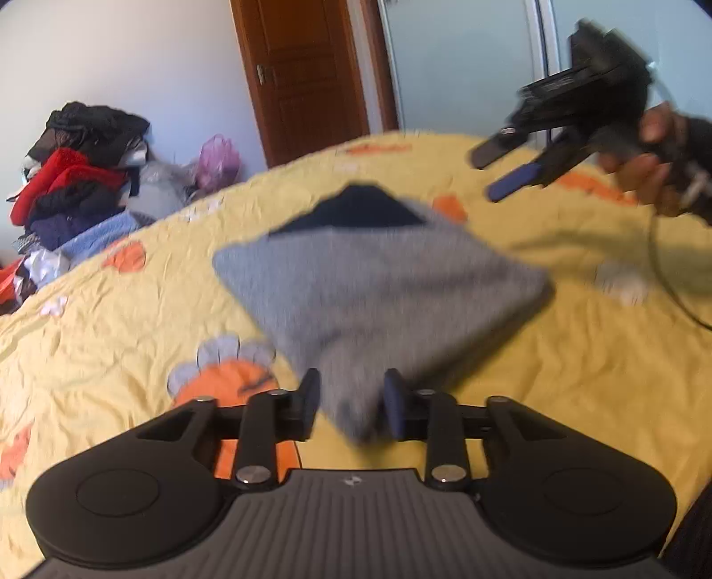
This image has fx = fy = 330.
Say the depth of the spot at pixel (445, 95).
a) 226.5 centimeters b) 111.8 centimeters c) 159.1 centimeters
b) 111.8 centimeters
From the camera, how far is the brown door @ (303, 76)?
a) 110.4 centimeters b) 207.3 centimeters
b) 207.3 centimeters
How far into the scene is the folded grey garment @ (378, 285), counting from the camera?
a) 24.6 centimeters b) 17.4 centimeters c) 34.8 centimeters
a) 24.6 centimeters
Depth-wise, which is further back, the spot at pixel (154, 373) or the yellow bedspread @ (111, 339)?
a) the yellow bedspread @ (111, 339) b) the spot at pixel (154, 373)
a) the yellow bedspread @ (111, 339)
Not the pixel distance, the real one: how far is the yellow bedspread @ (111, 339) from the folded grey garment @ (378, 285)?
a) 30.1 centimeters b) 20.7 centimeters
a) 30.1 centimeters
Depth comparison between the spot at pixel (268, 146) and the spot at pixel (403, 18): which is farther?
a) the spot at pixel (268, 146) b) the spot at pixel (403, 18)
a) the spot at pixel (268, 146)
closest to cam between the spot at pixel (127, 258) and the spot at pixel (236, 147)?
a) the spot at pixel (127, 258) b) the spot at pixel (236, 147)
a) the spot at pixel (127, 258)
